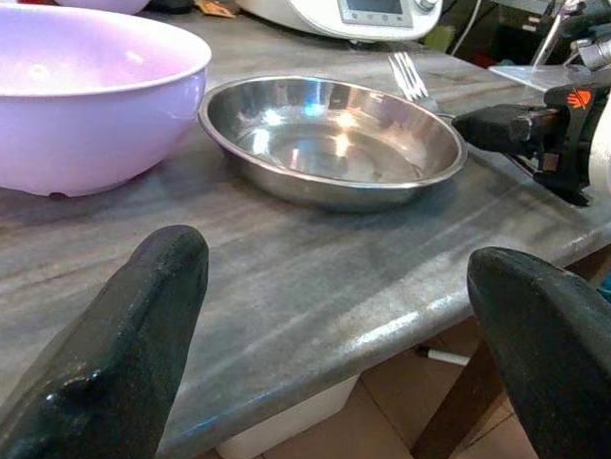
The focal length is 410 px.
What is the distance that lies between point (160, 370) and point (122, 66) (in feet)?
0.75

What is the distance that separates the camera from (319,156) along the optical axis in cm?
27.0

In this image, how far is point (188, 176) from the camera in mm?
232

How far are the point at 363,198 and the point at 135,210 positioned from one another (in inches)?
4.40

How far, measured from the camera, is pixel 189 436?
4.81 inches

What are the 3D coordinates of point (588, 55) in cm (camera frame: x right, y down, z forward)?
(14.7, -9.0, 20.7)

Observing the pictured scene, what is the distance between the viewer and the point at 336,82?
0.990 feet

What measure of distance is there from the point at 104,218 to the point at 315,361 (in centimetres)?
12.1

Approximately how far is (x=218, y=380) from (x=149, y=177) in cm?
13.2

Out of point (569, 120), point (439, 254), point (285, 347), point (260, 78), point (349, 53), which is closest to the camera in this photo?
point (285, 347)

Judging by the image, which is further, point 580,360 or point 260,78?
point 260,78

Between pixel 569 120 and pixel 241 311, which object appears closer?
pixel 241 311

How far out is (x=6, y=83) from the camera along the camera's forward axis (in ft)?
0.74

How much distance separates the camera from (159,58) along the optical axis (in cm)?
23.5

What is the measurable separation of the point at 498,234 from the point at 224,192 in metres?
0.16

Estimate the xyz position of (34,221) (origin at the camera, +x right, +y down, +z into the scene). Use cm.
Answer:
(-12.3, -0.4, 18.4)

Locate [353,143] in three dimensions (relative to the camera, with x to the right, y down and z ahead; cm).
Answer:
(3.4, -6.1, 28.8)

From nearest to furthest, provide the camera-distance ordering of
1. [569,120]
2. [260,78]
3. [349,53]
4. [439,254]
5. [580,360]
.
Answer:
[580,360], [439,254], [569,120], [260,78], [349,53]

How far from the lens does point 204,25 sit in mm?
537

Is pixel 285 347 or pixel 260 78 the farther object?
pixel 260 78

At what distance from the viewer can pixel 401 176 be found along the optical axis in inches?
10.37

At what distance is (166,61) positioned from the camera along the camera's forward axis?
0.763 feet

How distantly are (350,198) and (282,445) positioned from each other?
2.454 feet
